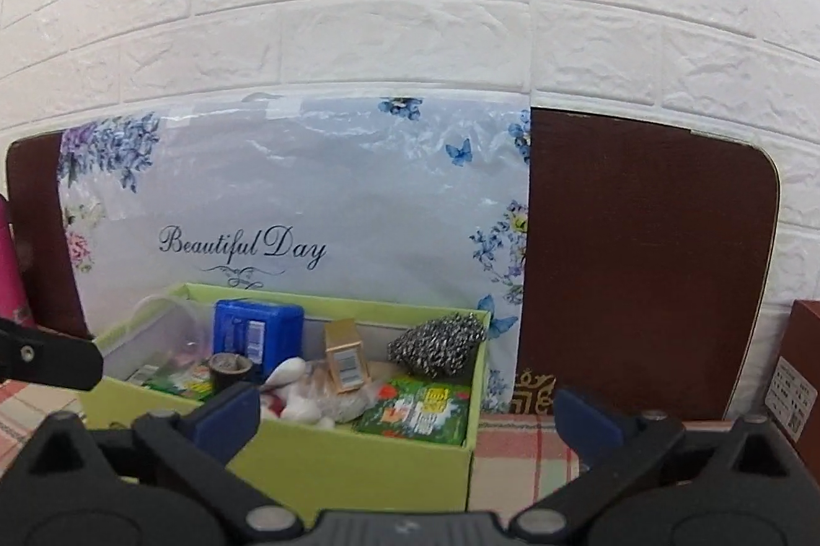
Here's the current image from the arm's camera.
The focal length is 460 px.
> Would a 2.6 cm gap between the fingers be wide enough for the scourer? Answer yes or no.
no
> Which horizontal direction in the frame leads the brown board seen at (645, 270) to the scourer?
left
